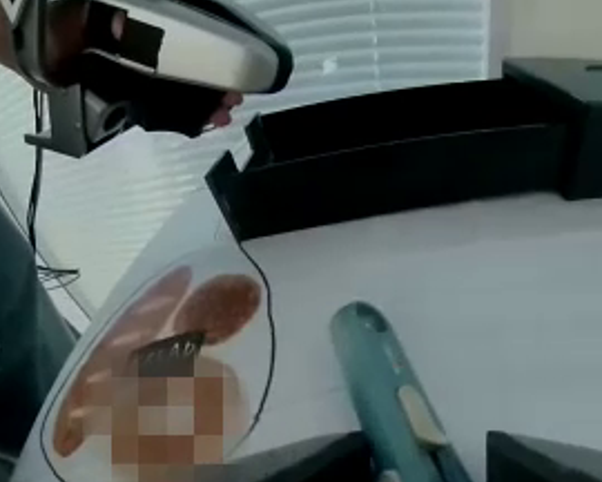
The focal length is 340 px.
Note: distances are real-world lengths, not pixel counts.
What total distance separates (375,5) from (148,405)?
48.7 cm

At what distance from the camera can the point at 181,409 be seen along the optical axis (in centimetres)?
14.6

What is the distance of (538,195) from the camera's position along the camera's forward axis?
7.17 inches

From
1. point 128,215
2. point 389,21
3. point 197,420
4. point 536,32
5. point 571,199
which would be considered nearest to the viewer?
point 197,420

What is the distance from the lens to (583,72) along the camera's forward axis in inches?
7.39

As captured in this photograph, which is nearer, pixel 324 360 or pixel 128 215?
pixel 324 360

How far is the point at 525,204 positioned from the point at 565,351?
0.364ft

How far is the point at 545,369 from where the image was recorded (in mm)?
100

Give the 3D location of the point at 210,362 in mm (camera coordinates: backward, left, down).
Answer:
(-161, 45, 56)

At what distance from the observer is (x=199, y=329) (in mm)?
181

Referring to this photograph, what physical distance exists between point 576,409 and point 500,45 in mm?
435

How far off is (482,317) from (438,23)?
0.431 metres

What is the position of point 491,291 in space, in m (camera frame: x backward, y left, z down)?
(-0.139, -0.088, 0.023)

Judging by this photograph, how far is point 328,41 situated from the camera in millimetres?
451

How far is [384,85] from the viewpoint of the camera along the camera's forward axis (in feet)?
1.521

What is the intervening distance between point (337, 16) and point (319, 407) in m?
0.478

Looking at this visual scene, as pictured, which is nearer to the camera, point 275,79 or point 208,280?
point 275,79

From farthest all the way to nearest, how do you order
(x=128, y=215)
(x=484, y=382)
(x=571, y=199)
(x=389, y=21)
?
(x=128, y=215) > (x=389, y=21) > (x=571, y=199) > (x=484, y=382)

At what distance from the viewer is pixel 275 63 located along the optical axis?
0.153 metres

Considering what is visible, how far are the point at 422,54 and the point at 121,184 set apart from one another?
1.967 feet

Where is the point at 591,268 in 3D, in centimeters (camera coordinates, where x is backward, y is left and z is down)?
(-12.6, -14.3, 1.2)

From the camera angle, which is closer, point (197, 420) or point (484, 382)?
point (484, 382)

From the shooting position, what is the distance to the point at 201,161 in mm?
620
